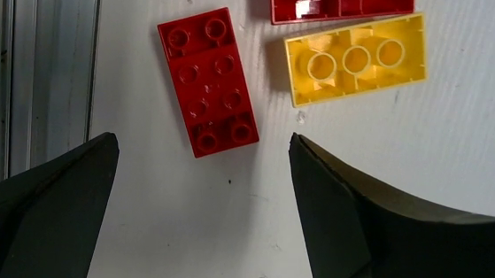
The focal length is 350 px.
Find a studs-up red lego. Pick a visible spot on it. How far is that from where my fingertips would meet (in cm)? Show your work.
Where the fingertips would meet: at (202, 141), depth: about 14.9 cm
Studs-up red lego: at (207, 81), depth: about 15.6 cm
Forward = object depth - fingertip depth = 15.6 - 14.9 = 0.7 cm
Right of the fingertips: about 0.2 cm
Down from the fingertips: about -2.6 cm
Distance = sqrt(forward^2 + right^2 + down^2) = sqrt(0.7^2 + 0.2^2 + (-2.6)^2) = 2.7 cm
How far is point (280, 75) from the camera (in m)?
0.177
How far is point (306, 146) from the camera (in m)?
0.128
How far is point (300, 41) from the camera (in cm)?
15.4
